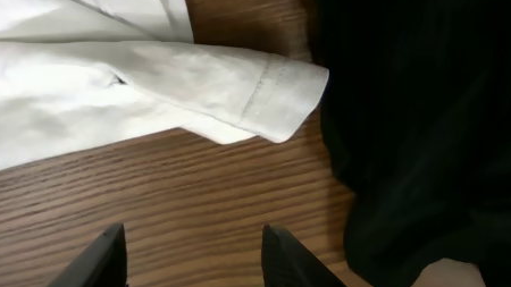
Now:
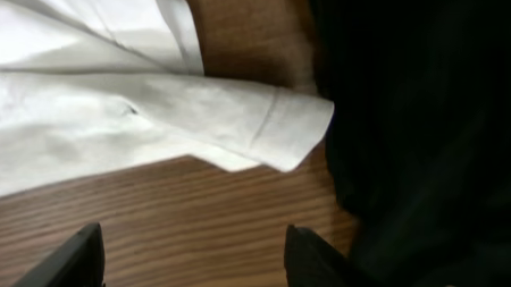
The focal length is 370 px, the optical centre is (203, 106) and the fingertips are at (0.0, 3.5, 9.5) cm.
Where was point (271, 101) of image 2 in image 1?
[263, 67]
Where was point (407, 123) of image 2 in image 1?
[404, 88]
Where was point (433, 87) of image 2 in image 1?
[431, 50]
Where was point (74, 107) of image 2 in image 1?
[58, 77]
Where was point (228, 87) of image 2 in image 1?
[218, 54]
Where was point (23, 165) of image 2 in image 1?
[8, 140]
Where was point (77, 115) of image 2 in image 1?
[62, 86]
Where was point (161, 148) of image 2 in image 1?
[151, 120]
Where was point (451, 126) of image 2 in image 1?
[449, 92]
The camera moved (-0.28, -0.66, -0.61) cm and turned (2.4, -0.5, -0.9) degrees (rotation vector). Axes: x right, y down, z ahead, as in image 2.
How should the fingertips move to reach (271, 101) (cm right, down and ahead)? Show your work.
Same point in image 1: (263, 67)
Lens distortion: small
Corrected for the turn = (263, 67) rotated by (-2.4, 0.5, 0.9) degrees = (267, 84)
Shift in y = 84 - 101 = -17 px
Pixels from centre = 84 - 106 = -22 px
Depth = (focal length * move down - pixels from centre * move ahead) / shift = (370 * (-0.66) - (-22) * (-0.61)) / (-17) = (-244.2 - 13.42) / (-17) = -257.62 / (-17) = 15.2 cm
Right of the camera = (x - centre x) * depth / focal length = (271 - 203) * 15.2 / 370 = 2.8 cm
Down from the camera = (y - centre y) * depth / focal length = (101 - 106) * 15.2 / 370 = -0.2 cm
Offset = (right, down, depth) - fingertips = (2.8, -0.2, 15.2) - (0.0, 3.5, 9.5) = (2.8, -3.7, 5.7) cm
Would closing now pinch that exact spot? no
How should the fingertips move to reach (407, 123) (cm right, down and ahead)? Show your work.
Same point in image 1: (404, 88)
Lens distortion: small
Corrected for the turn = (404, 88) rotated by (-2.4, 0.5, 0.9) degrees = (408, 107)
Shift in y = 107 - 123 = -16 px
Pixels from centre = 107 - 106 = 1 px
Depth = (focal length * move down - pixels from centre * move ahead) / shift = (370 * (-0.66) - 1 * (-0.61)) / (-16) = (-244.2 - (-0.61)) / (-16) = -243.59 / (-16) = 15.2 cm
Right of the camera = (x - centre x) * depth / focal length = (407 - 203) * 15.2 / 370 = 8.4 cm
Down from the camera = (y - centre y) * depth / focal length = (123 - 106) * 15.2 / 370 = 0.7 cm
Offset = (right, down, depth) - fingertips = (8.4, 0.7, 15.2) - (0.0, 3.5, 9.5) = (8.4, -2.8, 5.7) cm
Would closing now pinch that exact spot? no
